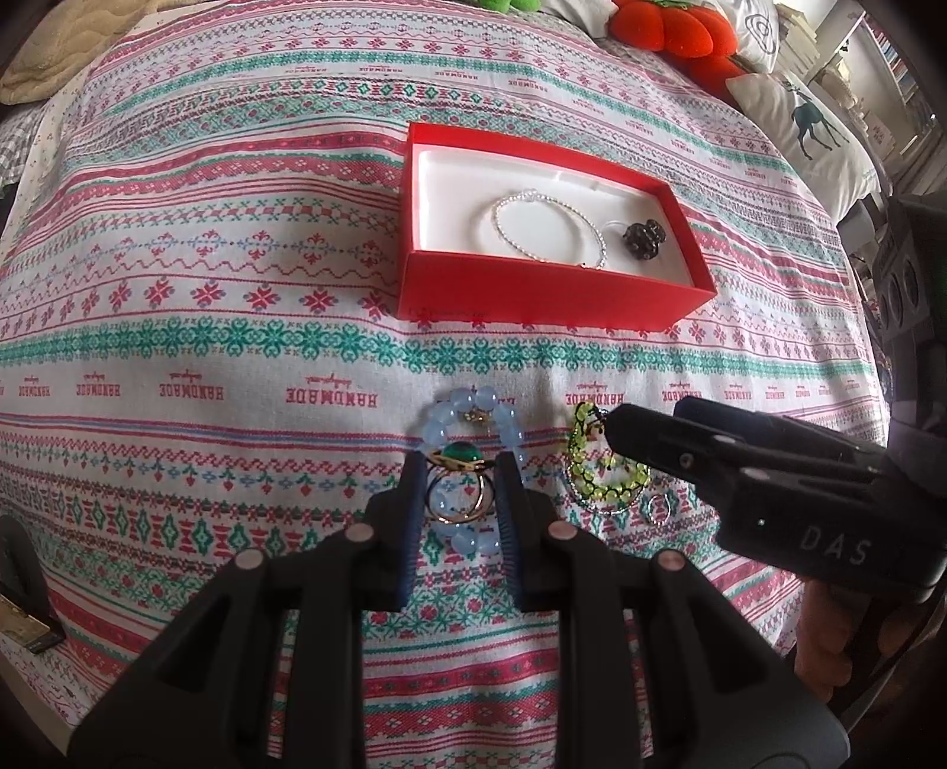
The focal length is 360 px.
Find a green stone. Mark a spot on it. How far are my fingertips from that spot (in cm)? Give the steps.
Where the fingertips would meet: at (457, 467), depth: about 13.1 cm
Green stone: at (465, 452), depth: about 12.3 cm
Forward = object depth - fingertip depth = 12.3 - 13.1 = -0.8 cm
Right of the fingertips: about 0.3 cm
Down from the fingertips: about -0.7 cm
Distance = sqrt(forward^2 + right^2 + down^2) = sqrt((-0.8)^2 + 0.3^2 + (-0.7)^2) = 1.1 cm
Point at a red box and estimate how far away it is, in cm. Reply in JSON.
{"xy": [442, 284], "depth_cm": 15.4}
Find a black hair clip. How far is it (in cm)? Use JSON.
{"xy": [643, 238], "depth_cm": 18.5}
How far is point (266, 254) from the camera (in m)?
0.161
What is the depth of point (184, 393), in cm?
13.5
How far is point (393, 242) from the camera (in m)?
0.195
